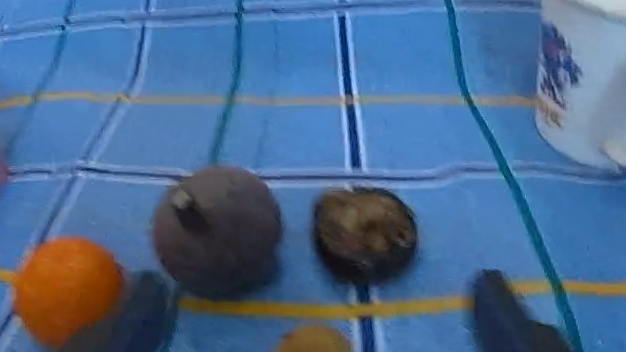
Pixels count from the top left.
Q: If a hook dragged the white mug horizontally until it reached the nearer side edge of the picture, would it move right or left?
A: Right
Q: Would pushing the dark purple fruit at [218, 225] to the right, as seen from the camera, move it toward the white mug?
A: Yes
